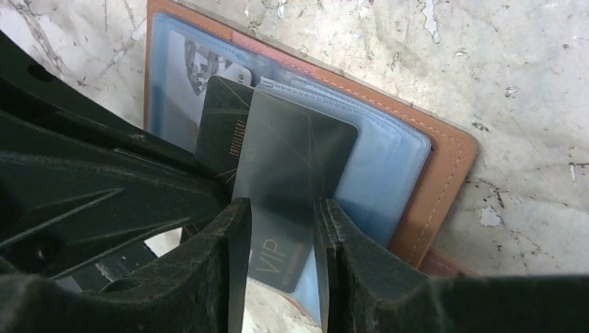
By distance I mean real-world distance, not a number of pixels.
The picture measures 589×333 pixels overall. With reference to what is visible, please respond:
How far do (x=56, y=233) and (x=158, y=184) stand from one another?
0.159 feet

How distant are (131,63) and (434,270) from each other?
0.187 meters

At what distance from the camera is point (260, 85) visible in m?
0.150

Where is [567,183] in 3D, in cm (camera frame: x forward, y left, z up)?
(10.2, -7.0, -0.4)

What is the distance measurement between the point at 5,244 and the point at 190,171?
0.069 meters

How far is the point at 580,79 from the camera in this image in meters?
0.095

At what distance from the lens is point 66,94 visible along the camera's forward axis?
150 millimetres

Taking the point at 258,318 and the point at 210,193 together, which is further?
the point at 258,318

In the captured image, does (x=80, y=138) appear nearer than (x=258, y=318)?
Yes

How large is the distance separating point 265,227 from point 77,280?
0.929 ft

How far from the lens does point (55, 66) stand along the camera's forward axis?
29.1cm

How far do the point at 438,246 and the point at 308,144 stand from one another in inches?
2.18

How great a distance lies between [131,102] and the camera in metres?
0.234

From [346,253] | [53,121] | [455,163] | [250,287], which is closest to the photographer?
[346,253]

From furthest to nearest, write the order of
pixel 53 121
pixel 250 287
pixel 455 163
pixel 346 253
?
1. pixel 250 287
2. pixel 53 121
3. pixel 455 163
4. pixel 346 253

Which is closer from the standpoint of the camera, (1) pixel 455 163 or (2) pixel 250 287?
(1) pixel 455 163

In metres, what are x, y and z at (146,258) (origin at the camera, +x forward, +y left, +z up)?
(0.278, 0.100, -0.062)

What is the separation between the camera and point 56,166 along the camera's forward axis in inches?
5.35

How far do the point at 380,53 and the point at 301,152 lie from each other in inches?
1.73

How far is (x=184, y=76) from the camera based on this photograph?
0.181 metres

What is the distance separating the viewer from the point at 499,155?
11.2 centimetres

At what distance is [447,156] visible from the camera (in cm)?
12.0

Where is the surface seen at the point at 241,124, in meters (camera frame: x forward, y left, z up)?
(0.156, 0.020, 0.016)
